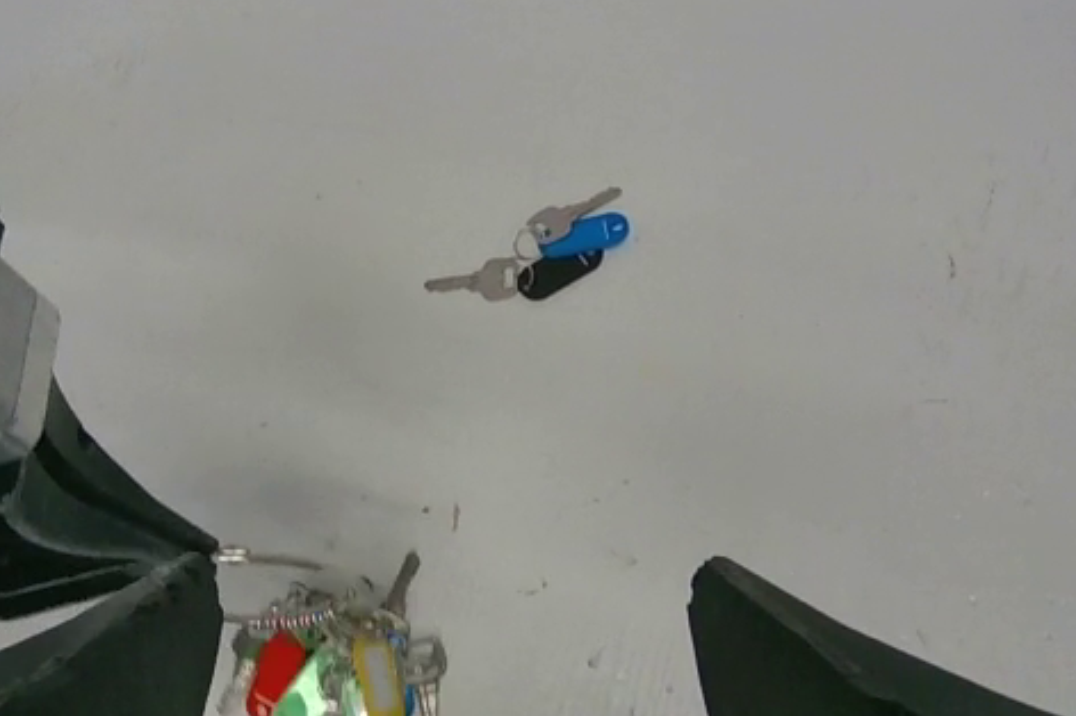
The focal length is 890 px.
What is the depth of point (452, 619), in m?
0.431
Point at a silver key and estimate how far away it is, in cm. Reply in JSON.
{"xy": [548, 224], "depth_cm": 47.9}
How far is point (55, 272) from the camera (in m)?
0.573
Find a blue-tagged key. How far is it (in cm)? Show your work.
Pixel: (605, 231)
Edges: (542, 244), (627, 227)
Apparent size = sqrt((627 - 542)^2 + (244 - 227)^2) = 87 px
Actual size: about 4.5 cm
Depth = focal length * actual size / apparent size = 890 * 4.5 / 87 = 46.0 cm
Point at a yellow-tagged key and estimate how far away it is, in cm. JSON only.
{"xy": [377, 669], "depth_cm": 41.0}
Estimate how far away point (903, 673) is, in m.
0.095
